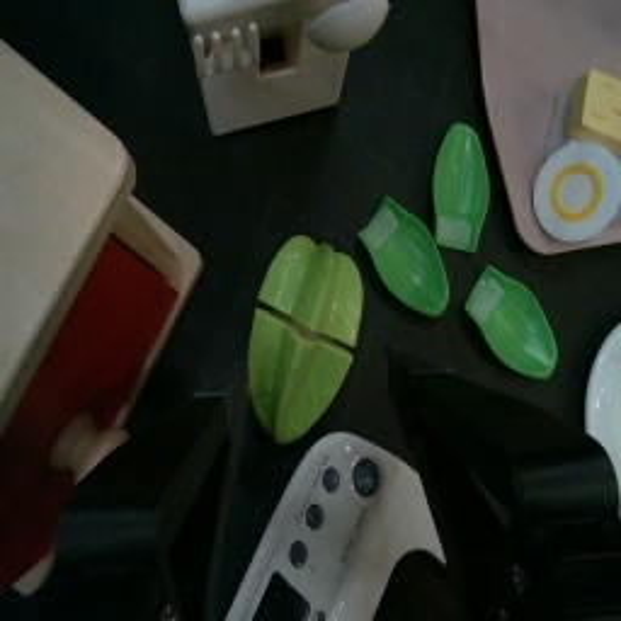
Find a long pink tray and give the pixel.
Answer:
(539, 134)

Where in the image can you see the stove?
[71,255]

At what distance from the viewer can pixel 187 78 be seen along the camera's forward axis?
18.9cm

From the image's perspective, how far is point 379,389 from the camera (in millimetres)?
182

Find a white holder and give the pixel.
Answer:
(263, 71)

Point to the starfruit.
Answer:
(304, 338)
